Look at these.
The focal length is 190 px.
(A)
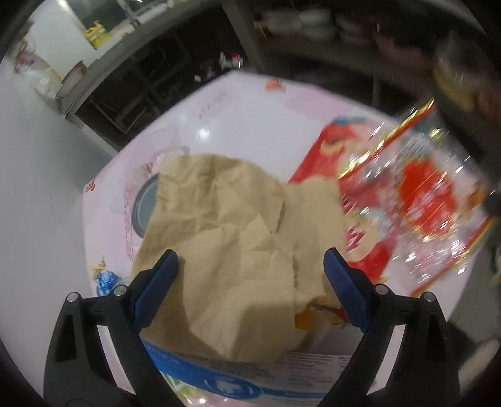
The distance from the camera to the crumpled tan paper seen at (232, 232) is 12.4 cm.
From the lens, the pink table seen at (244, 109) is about 31.5 cm away.
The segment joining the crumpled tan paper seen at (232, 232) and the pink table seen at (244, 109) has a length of 26.1 cm.
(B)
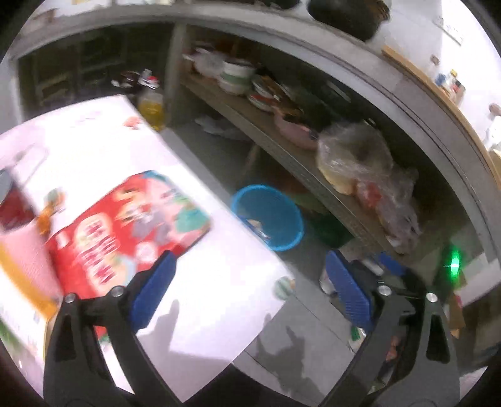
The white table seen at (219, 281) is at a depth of 19.8 cm.
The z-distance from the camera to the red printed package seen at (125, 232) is 18.6 cm.
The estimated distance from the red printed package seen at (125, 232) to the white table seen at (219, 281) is 12.4 cm.
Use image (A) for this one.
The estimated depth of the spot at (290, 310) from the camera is 9.9 cm.
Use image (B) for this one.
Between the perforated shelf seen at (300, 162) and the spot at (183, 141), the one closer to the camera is the perforated shelf seen at (300, 162).
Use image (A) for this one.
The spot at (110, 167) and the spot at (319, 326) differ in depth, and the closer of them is the spot at (319, 326).
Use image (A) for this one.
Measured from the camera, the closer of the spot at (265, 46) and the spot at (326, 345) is the spot at (326, 345).
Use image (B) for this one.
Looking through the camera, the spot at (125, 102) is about 35.3 cm away.
